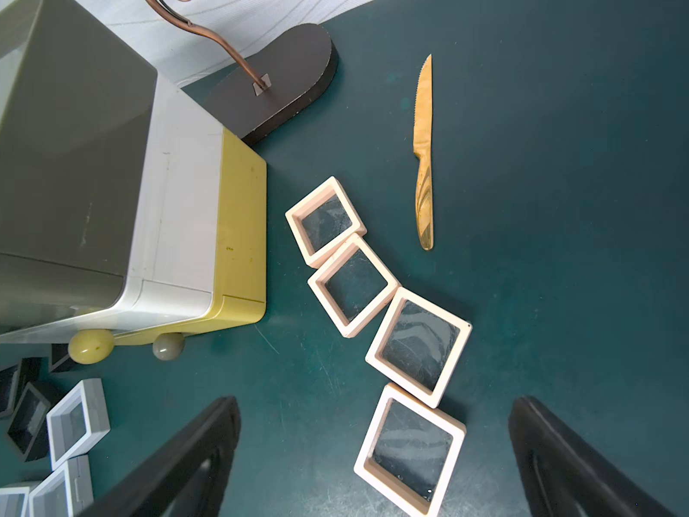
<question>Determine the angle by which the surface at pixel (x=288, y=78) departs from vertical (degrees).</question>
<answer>89</answer>
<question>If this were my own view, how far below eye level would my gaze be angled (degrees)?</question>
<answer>62</answer>
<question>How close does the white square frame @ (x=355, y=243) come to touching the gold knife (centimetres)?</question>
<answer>4</answer>
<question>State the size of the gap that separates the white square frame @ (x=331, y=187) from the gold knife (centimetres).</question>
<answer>5</answer>
